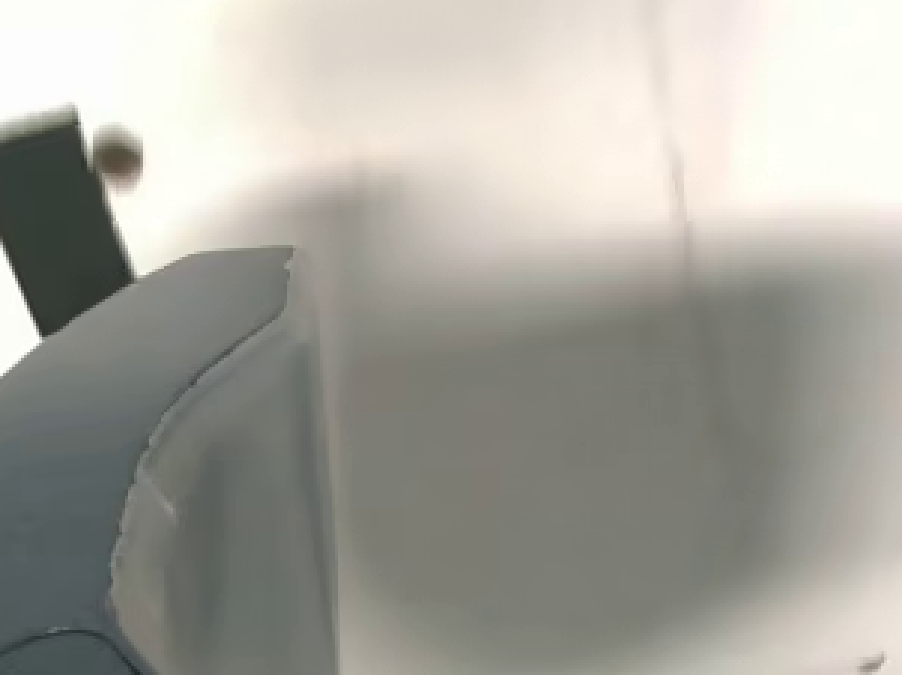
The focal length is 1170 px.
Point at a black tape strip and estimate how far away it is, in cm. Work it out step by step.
Position in the image: (46, 201)
Endpoints: (0, 239), (107, 200)
Size in pixels = sqrt((107 - 0)^2 + (239 - 200)^2) = 114 px
Physical size: about 1.9 cm
Distance from the camera = focal length * physical size / size in pixels = 1170 * 1.9 / 114 = 19.5 cm
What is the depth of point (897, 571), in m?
0.228
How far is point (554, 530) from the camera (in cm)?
22.3
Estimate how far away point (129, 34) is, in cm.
18.1
